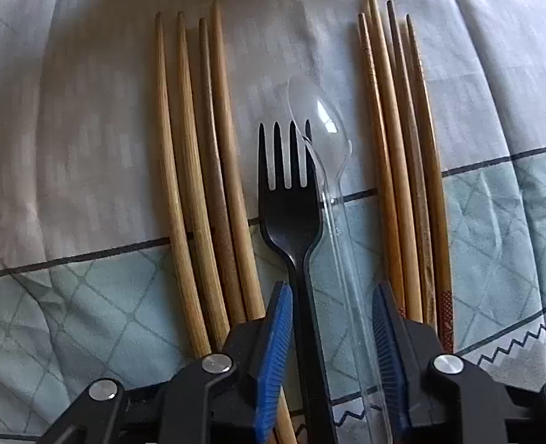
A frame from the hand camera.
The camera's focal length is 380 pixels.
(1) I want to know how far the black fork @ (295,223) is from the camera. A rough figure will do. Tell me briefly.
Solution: Somewhere near 15 centimeters.
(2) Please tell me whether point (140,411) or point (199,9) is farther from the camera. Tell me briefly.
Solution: point (199,9)
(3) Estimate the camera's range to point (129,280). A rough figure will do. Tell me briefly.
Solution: Depth: 15 centimeters.
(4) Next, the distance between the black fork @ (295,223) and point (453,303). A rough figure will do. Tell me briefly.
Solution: It comes to 8 centimeters.
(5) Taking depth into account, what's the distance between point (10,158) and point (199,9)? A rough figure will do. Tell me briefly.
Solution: roughly 12 centimeters
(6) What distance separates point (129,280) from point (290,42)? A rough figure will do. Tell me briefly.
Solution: I get 13 centimeters.
